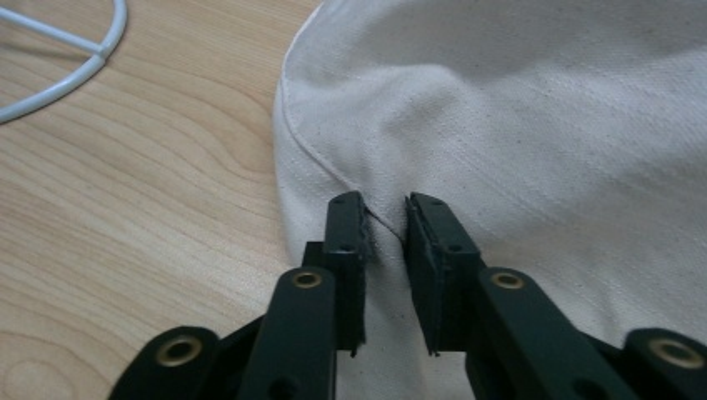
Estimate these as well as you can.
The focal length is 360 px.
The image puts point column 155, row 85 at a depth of 0.175 m.
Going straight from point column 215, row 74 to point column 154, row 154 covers 0.053 m.
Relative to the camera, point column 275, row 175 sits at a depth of 0.144 m.
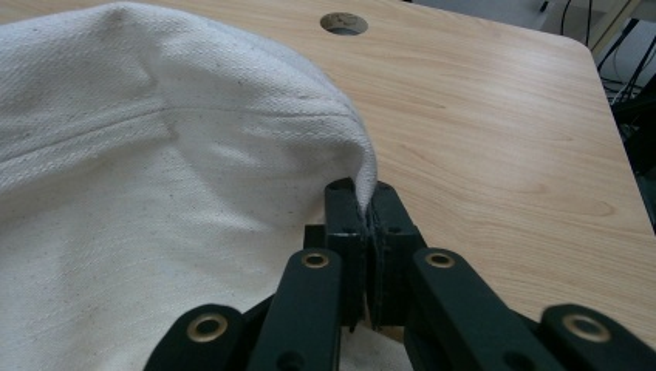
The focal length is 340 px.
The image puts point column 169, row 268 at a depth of 0.161 m.
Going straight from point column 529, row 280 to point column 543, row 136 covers 0.130 m.
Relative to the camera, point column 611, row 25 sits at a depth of 1.112 m.
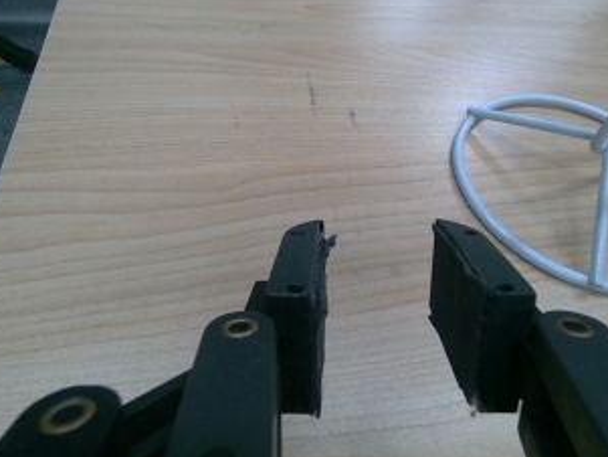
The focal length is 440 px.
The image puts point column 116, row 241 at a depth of 0.186 m.
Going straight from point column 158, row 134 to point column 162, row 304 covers 0.095 m.
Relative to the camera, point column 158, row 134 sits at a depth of 0.225 m.
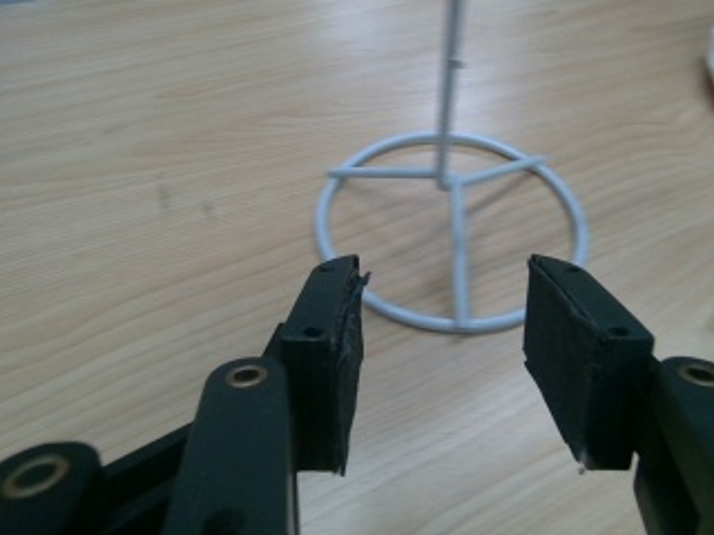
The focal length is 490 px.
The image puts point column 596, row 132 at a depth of 0.292 m.
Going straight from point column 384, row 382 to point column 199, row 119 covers 0.211 m.
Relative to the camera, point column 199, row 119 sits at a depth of 0.311 m.
